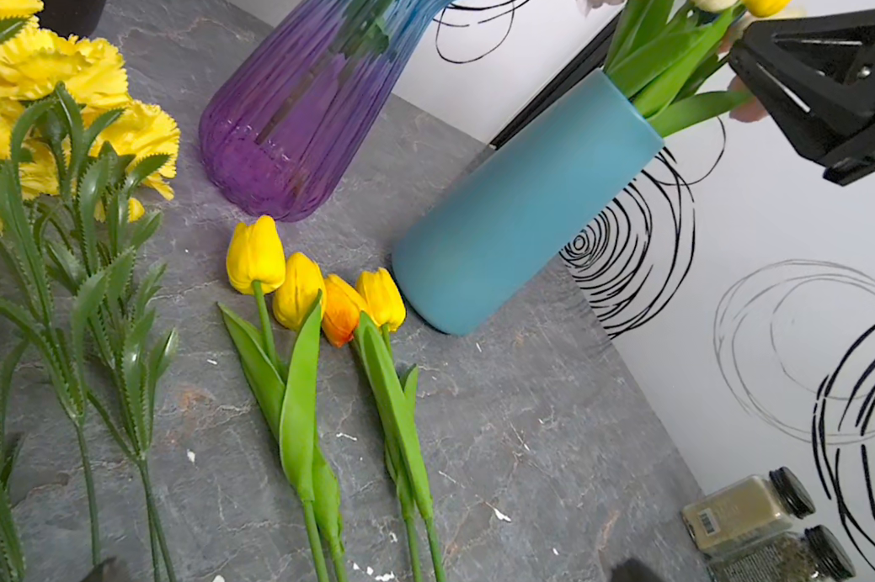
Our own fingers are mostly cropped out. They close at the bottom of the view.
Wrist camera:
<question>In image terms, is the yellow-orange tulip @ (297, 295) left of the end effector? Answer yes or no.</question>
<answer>Yes.</answer>
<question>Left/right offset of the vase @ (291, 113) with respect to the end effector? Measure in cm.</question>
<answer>Left: 5.3 cm.</answer>
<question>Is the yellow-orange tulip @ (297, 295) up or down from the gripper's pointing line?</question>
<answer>Down.</answer>
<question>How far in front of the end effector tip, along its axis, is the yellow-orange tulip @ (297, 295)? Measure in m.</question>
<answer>0.239 m.</answer>
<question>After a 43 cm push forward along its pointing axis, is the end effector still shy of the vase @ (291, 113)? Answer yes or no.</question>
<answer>No.</answer>
